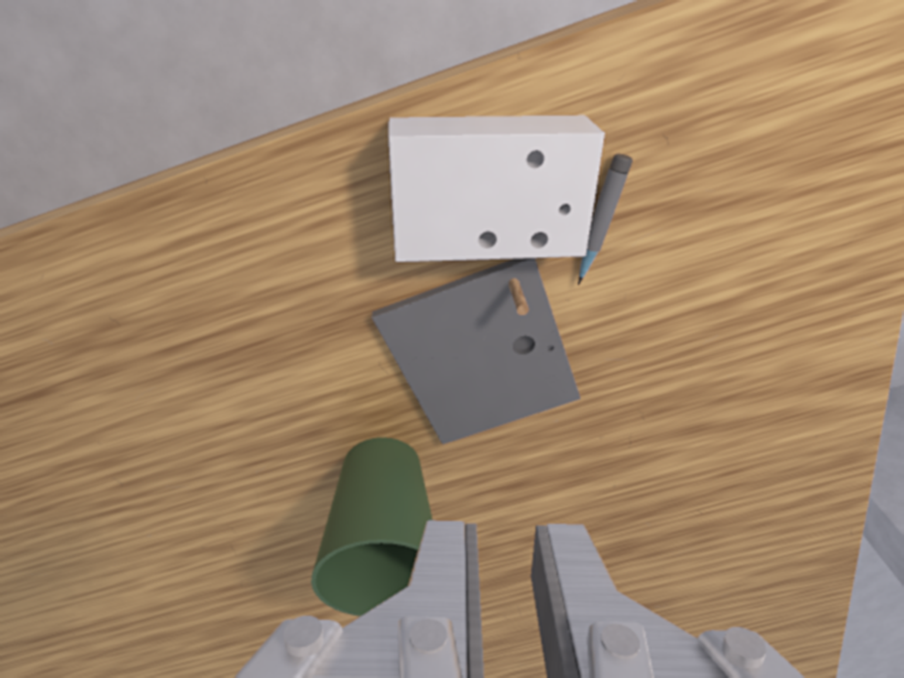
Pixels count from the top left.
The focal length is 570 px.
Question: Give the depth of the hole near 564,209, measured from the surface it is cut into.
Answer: Around 0.9 cm.

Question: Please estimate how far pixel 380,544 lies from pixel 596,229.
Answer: Around 28.5 cm.

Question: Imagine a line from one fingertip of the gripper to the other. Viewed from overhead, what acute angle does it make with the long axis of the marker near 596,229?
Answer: Around 81°.

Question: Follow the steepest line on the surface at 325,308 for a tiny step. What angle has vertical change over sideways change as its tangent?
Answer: Around 0°.

